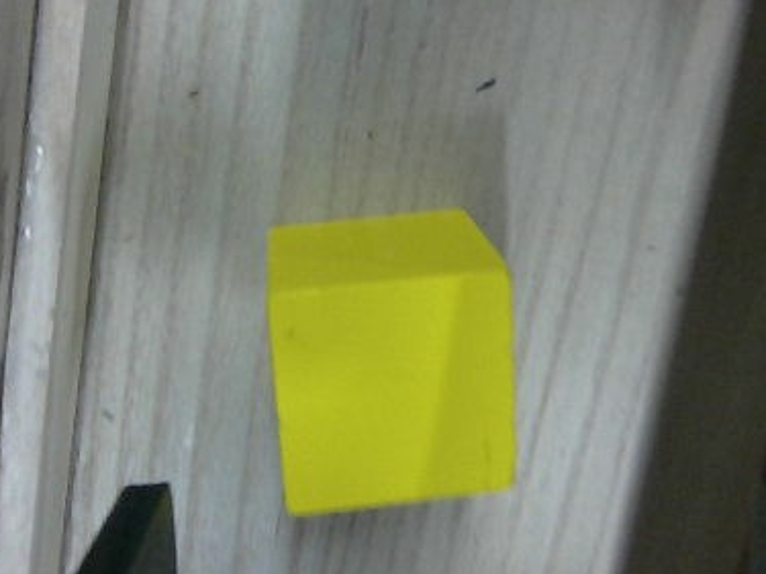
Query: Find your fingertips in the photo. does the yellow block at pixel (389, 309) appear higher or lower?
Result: The yellow block at pixel (389, 309) is higher in the photo.
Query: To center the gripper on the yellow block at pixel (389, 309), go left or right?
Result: left
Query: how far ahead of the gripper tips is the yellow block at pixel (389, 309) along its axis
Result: That'd be 1.3 inches.
